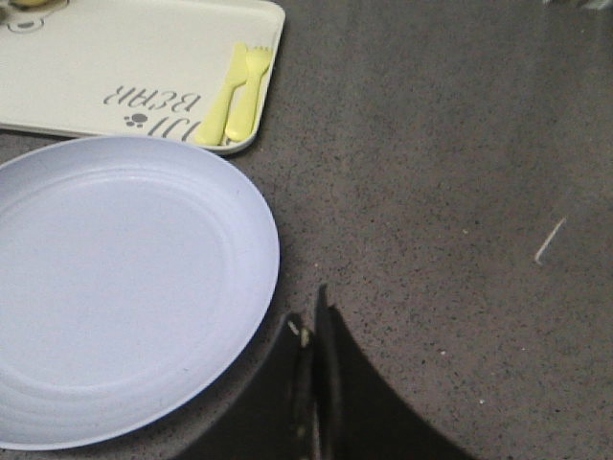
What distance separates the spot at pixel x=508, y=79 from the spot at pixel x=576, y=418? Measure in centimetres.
35.6 centimetres.
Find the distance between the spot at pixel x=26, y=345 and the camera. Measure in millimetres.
283 millimetres.
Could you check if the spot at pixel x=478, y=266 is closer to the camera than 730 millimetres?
Yes.
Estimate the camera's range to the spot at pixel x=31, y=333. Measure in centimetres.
28.8 centimetres.
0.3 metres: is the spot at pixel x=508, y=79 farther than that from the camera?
Yes.
